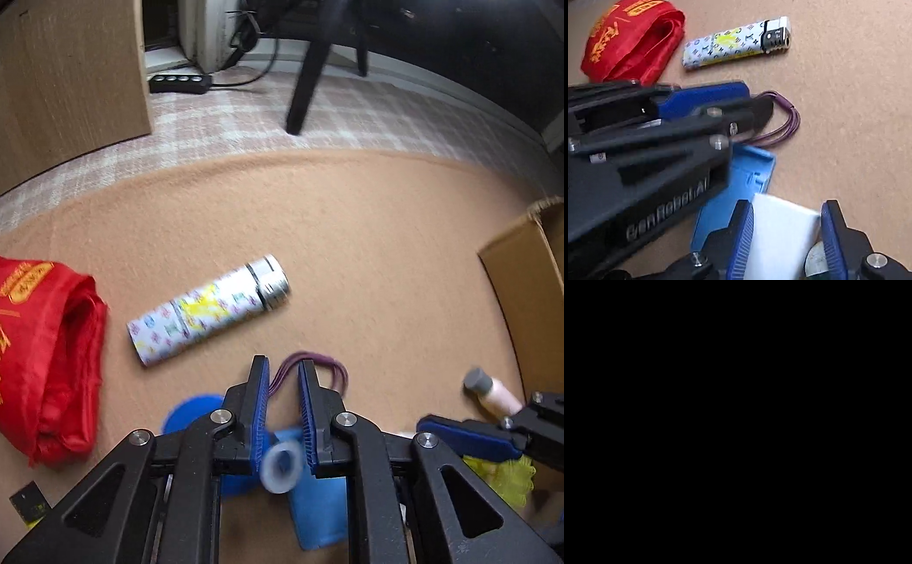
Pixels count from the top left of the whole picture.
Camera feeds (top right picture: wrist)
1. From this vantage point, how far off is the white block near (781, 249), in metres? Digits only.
0.112
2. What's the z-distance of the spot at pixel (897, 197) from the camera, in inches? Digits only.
4.2
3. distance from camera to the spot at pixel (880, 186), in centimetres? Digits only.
11.1
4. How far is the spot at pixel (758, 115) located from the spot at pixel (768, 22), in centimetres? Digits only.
6.1
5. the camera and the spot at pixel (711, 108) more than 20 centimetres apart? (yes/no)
no
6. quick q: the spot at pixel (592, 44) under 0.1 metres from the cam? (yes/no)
no
